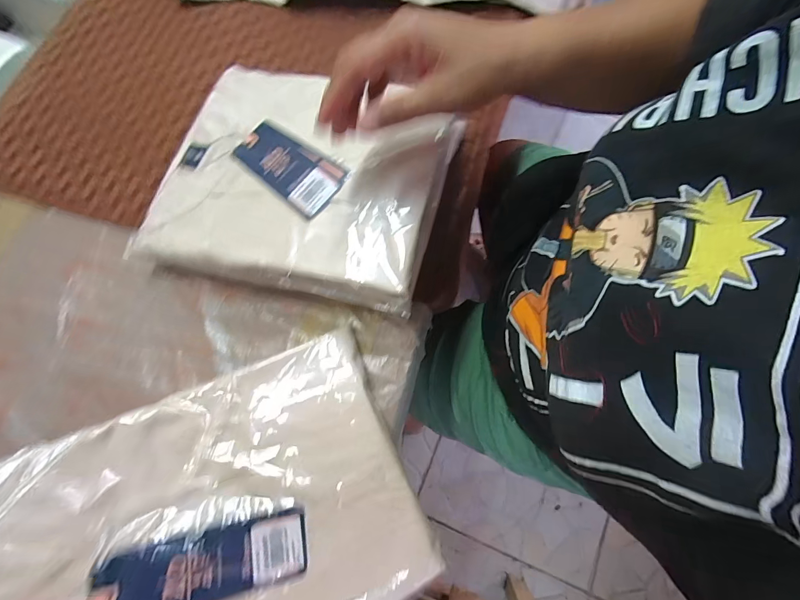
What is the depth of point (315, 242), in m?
0.318
